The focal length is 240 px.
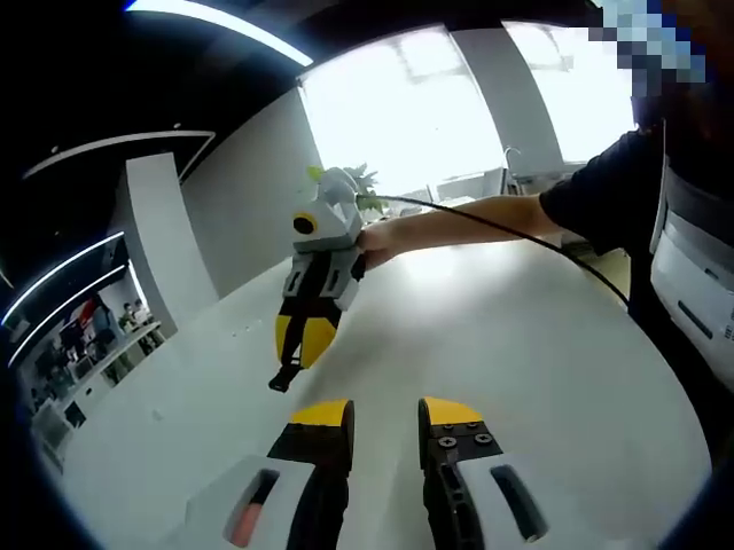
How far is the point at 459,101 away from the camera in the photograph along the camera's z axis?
1.647 m

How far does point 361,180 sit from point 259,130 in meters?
2.111

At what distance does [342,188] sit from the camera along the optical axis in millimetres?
230

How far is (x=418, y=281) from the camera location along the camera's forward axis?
1.332ft

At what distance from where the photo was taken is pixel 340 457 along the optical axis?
0.217ft

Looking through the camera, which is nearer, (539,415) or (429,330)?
(539,415)

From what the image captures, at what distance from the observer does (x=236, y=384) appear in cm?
27.5

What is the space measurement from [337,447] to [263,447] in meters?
0.158

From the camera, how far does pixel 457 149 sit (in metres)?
1.887

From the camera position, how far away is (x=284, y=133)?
2.001 m

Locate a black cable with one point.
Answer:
[516,229]

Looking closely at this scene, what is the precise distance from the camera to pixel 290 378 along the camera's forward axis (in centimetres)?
20.5

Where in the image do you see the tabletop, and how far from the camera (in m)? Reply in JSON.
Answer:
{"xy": [539, 344], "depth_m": 0.178}

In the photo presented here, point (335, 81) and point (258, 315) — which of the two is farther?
point (335, 81)

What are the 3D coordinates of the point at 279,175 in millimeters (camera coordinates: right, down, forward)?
(-1035, -1170, 2198)

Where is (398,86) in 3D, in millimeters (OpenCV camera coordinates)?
(187, -1892, 1699)

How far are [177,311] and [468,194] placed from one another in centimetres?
305.3

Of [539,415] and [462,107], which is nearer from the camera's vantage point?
[539,415]

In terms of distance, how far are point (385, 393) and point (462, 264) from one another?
29.1 centimetres
